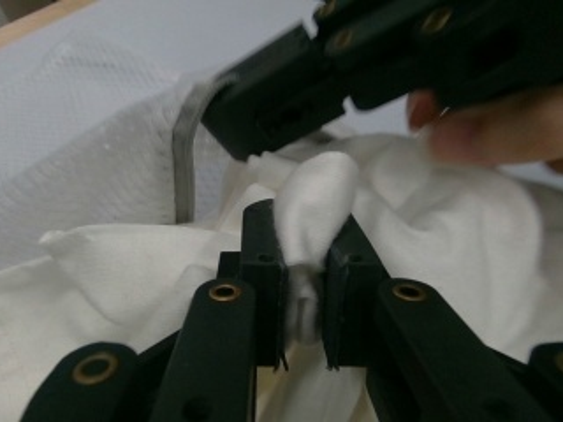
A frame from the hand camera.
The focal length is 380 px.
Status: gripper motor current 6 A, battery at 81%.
how far between the spot seen at <315, 196> and pixel <60, 72>
No need to be exact. Tell me briefly. Just about 0.31 meters.
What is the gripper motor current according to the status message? The status message gives the gripper motor current as 6 A.
Farther one, pixel <122, 102> or pixel <365, 341>? Tell me briefly. Looks like pixel <122, 102>.
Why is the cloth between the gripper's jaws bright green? It's white, not bright green.
Compared to pixel <340, 299>, how much farther from the lens is pixel <120, 60>? No need to be exact. Tell me briefly. 0.24 meters behind.
Looking at this photo, would you say pixel <60, 72> is nearer to the camera than the spot seen at <315, 196>? No
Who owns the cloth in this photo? I can't tell from the photo who owns the cloth.
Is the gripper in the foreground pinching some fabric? Yes, a fold of fabric is held between its jaws.
